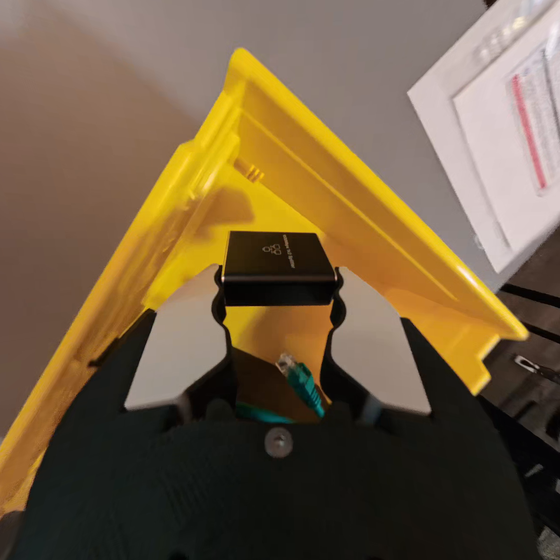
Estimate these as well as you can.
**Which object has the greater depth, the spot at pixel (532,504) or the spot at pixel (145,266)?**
spot at pixel (532,504)

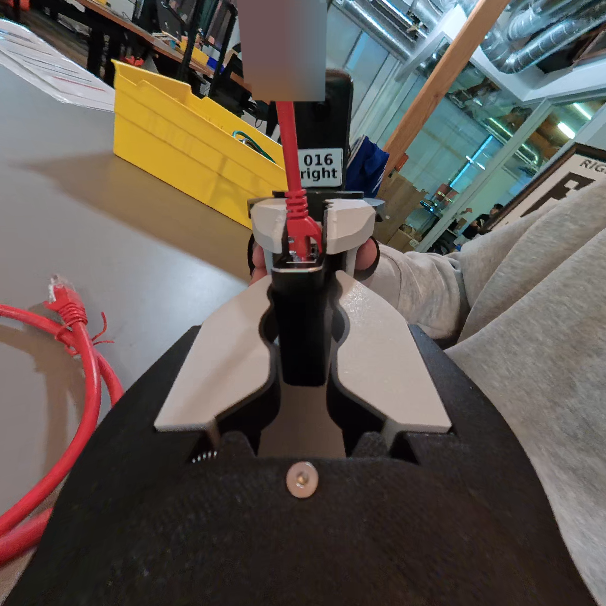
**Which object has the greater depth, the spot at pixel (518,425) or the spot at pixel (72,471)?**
spot at pixel (518,425)

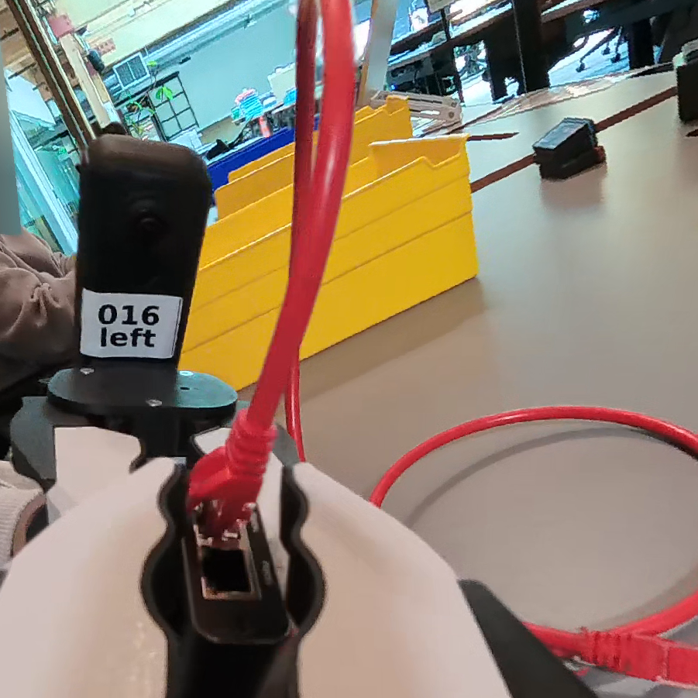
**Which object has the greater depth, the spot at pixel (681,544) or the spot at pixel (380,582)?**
spot at pixel (681,544)

